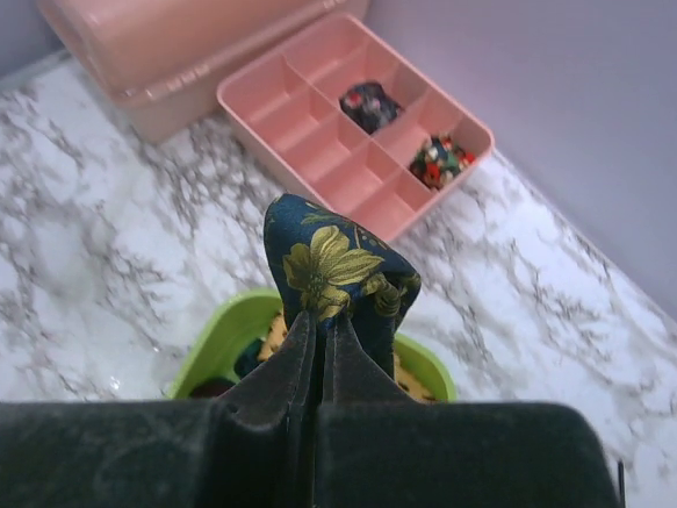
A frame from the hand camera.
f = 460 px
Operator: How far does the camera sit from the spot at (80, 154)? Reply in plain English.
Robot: From the lens, the spot at (80, 154) is about 64.7 cm away.
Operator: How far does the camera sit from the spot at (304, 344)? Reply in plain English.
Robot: From the lens, the spot at (304, 344) is about 11.1 cm away.
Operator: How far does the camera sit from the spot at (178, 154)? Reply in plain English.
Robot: From the lens, the spot at (178, 154) is about 65.3 cm away.
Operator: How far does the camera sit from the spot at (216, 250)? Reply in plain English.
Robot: From the lens, the spot at (216, 250) is about 60.1 cm away.
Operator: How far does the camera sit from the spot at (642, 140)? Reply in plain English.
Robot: From the lens, the spot at (642, 140) is about 49.5 cm away.
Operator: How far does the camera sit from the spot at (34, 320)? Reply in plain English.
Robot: From the lens, the spot at (34, 320) is about 55.6 cm away.
